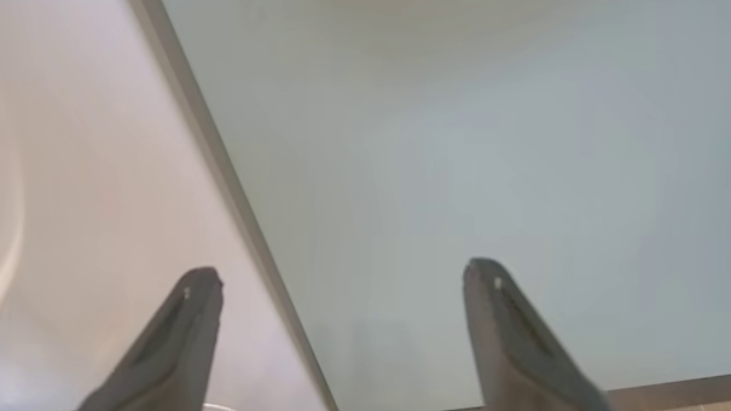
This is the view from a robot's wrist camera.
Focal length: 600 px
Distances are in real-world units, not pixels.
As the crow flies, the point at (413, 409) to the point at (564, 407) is 387 millimetres.
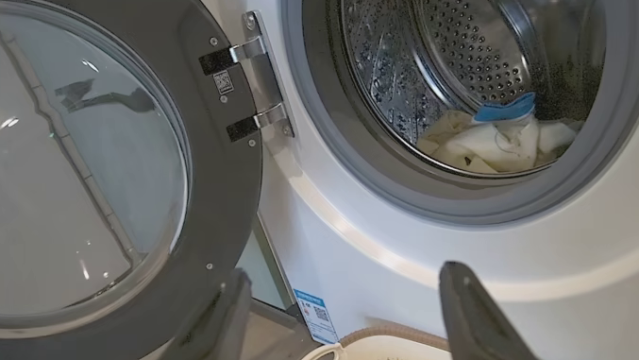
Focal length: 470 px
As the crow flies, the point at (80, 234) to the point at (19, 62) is 165 millimetres.
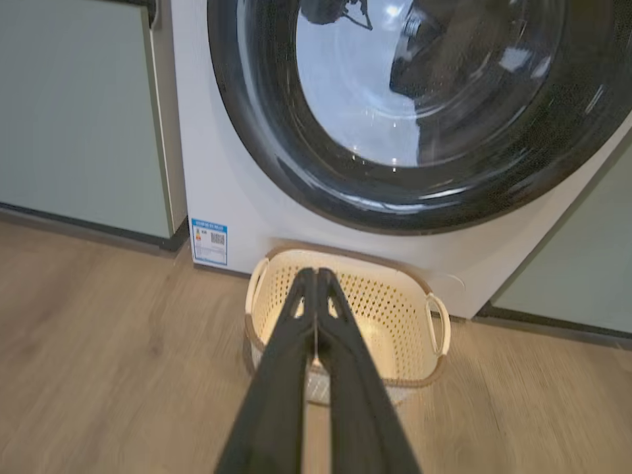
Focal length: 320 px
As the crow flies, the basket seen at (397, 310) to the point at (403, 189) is 255 millimetres.
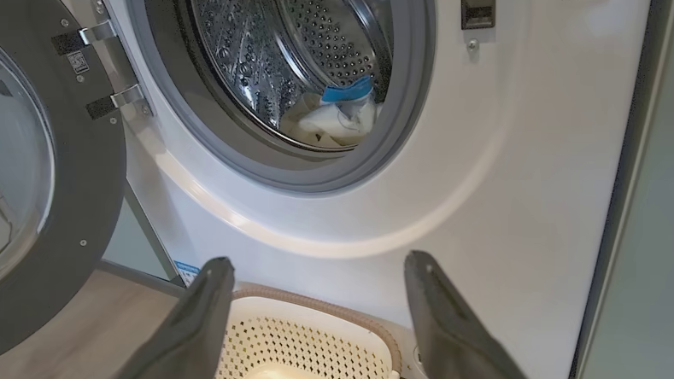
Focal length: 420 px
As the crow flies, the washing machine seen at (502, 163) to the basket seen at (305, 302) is 332 millimetres.
